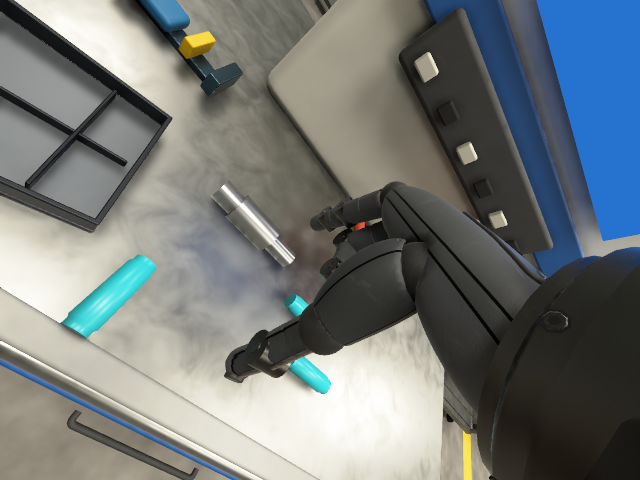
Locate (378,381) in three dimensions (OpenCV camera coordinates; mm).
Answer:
(128, 310, 600)

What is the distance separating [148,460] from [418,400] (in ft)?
2.34

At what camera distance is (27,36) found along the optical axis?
0.977ft

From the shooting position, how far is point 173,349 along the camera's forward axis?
0.33 meters

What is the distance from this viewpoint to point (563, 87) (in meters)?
0.39

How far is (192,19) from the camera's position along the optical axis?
488 mm

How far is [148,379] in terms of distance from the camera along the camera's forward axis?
0.939 feet

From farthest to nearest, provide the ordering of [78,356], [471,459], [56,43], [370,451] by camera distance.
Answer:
[471,459]
[370,451]
[56,43]
[78,356]

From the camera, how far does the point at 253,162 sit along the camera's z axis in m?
0.50

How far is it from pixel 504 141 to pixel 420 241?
1.607 ft

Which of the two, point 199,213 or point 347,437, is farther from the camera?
point 347,437

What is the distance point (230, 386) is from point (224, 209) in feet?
0.81

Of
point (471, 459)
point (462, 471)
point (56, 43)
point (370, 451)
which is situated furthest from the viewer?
point (471, 459)

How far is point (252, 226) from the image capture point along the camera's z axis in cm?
41.3

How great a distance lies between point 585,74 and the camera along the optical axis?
0.37 meters

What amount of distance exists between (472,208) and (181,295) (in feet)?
1.88

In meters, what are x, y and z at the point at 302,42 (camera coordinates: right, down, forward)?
(-0.032, -0.358, 0.496)

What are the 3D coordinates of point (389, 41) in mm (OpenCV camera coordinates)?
(112, -321, 443)

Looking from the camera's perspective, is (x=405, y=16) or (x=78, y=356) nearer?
(x=78, y=356)

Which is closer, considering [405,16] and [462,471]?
[405,16]

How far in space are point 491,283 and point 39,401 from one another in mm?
1214

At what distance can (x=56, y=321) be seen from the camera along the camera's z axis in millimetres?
250

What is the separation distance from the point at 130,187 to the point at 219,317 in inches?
7.92
